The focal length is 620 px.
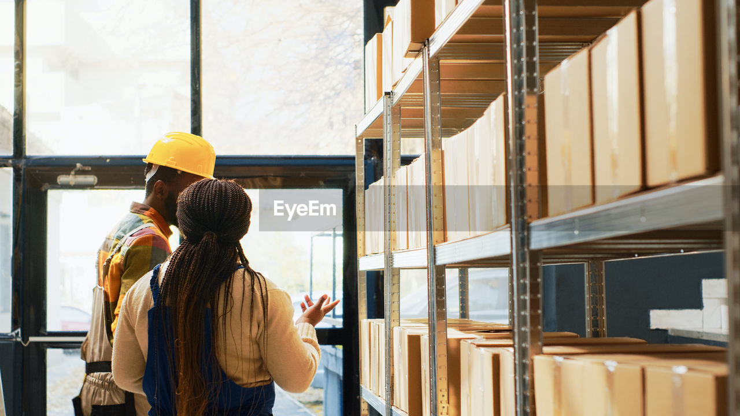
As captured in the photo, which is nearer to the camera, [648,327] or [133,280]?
[133,280]

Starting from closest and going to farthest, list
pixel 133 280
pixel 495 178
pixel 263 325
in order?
pixel 495 178
pixel 263 325
pixel 133 280

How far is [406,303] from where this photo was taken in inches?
140

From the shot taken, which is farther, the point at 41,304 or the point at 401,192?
the point at 41,304

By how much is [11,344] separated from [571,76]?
3263 mm

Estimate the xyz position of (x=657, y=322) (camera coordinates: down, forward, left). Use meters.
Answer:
(0.56, 3.02, -1.41)

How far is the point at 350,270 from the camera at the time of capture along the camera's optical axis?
3.46 m

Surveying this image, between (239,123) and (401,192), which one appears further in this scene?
(239,123)

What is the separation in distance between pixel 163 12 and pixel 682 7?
10.6 ft

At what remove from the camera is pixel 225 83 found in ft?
11.4

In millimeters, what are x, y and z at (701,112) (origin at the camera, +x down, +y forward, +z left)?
(-121, 781, -421)

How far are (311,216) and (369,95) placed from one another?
2.93 ft

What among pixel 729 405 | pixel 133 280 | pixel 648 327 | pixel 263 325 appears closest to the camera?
pixel 729 405

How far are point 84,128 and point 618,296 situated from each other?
2.99 meters

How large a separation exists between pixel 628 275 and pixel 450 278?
969mm

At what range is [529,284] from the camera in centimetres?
125

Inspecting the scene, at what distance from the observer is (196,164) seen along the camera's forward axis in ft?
8.05

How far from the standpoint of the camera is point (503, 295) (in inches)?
137

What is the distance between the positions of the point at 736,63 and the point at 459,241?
98 centimetres

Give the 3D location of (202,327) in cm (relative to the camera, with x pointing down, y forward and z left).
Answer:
(31, 161, 44)

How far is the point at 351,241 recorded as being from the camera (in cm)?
348

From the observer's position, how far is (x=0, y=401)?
179 centimetres

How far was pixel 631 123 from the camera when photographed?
3.08 ft
